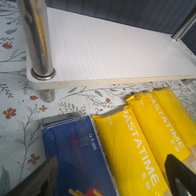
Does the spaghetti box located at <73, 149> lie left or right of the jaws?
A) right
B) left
B
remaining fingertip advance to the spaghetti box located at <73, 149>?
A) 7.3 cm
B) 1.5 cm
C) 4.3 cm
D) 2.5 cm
C
